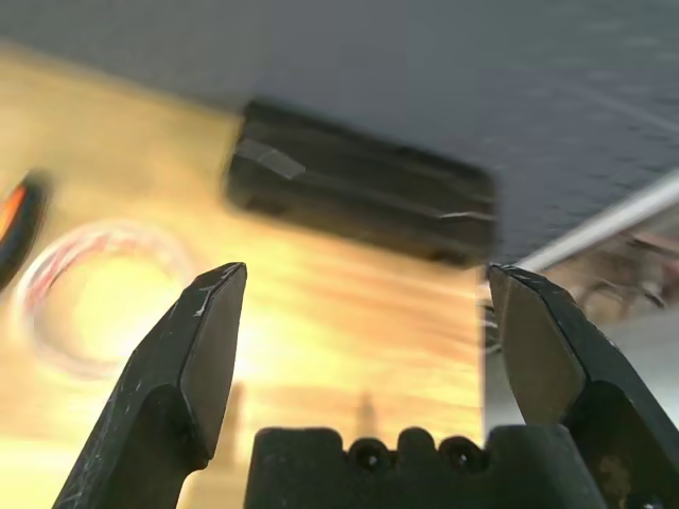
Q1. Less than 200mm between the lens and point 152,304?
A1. No

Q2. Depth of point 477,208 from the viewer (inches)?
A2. About 12.0in.

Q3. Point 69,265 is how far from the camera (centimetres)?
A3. I'd say 24.0cm.

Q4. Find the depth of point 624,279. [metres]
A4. I'd estimate 0.999m.

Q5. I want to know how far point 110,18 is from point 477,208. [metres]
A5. I'd say 0.267m.

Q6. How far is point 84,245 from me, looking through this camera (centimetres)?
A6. It's 24.7cm away.

